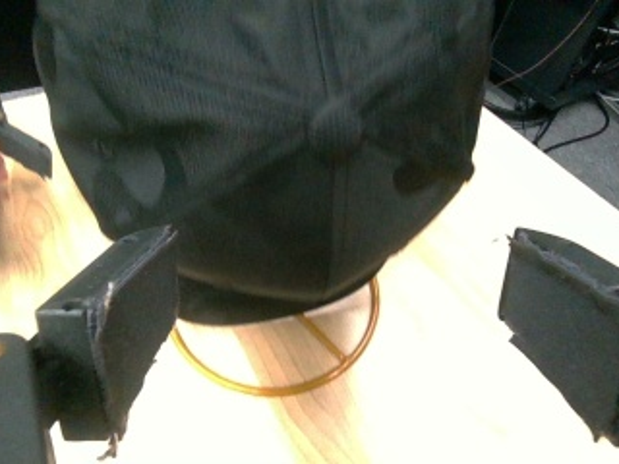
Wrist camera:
> Looking at this photo, is the spot at column 560, row 339 farther from the camera than the spot at column 382, row 385?
No.
> Looking at this photo, is the spot at column 385, row 273 farther from the camera than the spot at column 575, row 283?
Yes.
> Looking at this photo, is the spot at column 552, row 89 farther from the camera than the spot at column 422, row 379?
Yes.
> Give an estimate of the distance between the spot at column 382, row 385 and the spot at column 385, row 273. Answer in a sentence.
The real-world distance between the spot at column 382, row 385 and the spot at column 385, row 273 is approximately 9.0 cm.
> From this vantage point, how far off is the spot at column 0, row 225? Answer in a sentence.
The distance from the camera to the spot at column 0, row 225 is 32.7 cm.
> Based on this photo, what's the distance between the spot at column 0, row 225 and the spot at column 422, row 379? Answer in a sentence.
In the real scene, the spot at column 0, row 225 and the spot at column 422, row 379 are separated by 34.2 cm, point to point.
> What's the straight distance from the spot at column 575, row 283 over to the spot at column 552, row 89? Answer in a sentence.
The estimated distance from the spot at column 552, row 89 to the spot at column 575, row 283 is 167.3 cm.
